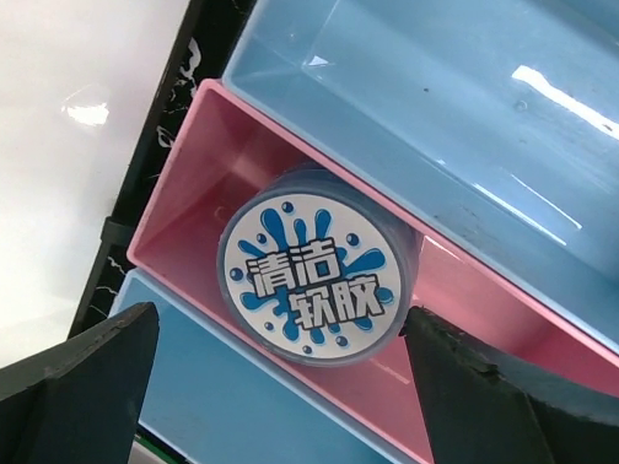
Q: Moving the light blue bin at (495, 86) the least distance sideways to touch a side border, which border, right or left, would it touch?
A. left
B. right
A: B.
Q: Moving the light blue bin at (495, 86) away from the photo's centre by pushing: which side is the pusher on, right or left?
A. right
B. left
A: B.
